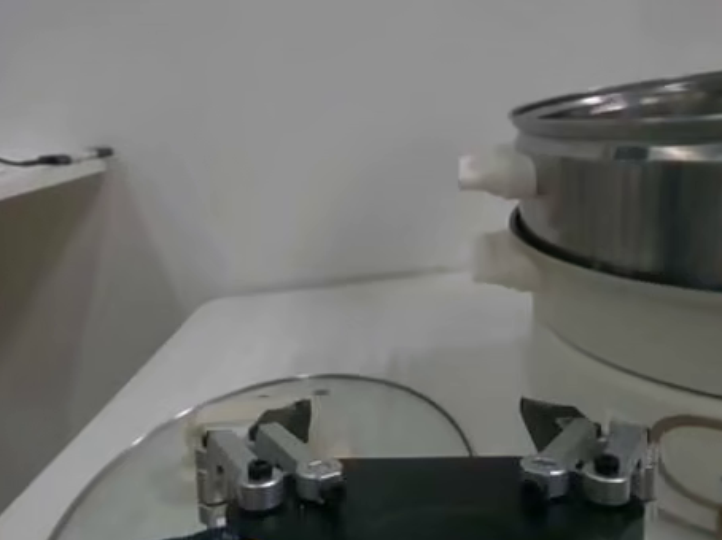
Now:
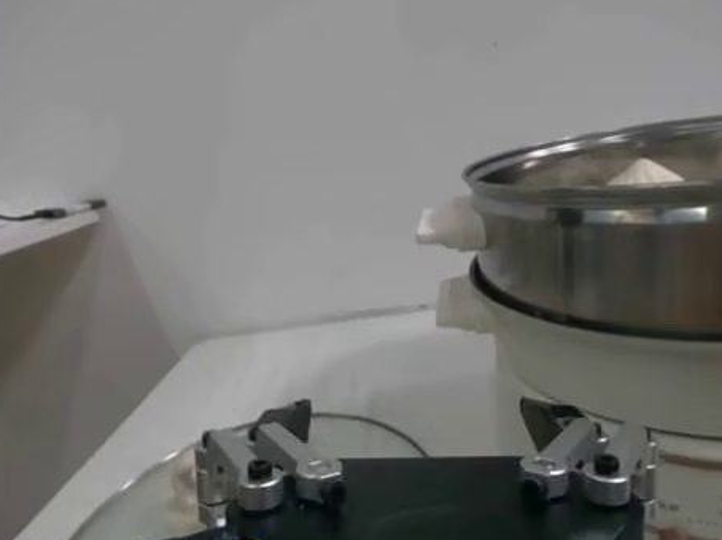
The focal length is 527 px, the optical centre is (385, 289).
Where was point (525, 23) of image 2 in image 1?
out of view
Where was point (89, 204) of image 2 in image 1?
[96, 151]
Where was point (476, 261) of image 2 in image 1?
[517, 213]
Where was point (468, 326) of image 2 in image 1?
[509, 282]
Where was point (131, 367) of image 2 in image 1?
[138, 324]
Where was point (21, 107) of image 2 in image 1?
[22, 44]
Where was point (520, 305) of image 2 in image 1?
[574, 258]
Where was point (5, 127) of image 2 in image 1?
[5, 67]
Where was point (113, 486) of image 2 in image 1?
[124, 443]
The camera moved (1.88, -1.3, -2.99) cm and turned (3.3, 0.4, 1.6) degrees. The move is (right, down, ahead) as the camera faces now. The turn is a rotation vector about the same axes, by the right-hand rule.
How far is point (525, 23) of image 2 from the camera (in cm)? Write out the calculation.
Match in image 1: out of view, so can't triangulate
Estimated depth: about 62.0 cm
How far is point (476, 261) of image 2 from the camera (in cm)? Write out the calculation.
Match in image 1: (517, 213)
Lens distortion: small
Without the rotation = (517, 213) rotated by (-3.3, -0.4, -1.6) degrees = (510, 240)
Shift in x = 510 - 476 = 34 px
Pixels from centre = 510 - 385 = 125 px
Depth = (focal length * move right - pixels from centre * move ahead) / shift = (527 * 1.88 - 125 * (-2.99)) / 34 = (990.76 - (-373.75)) / 34 = 1364.51 / 34 = 40.1 cm
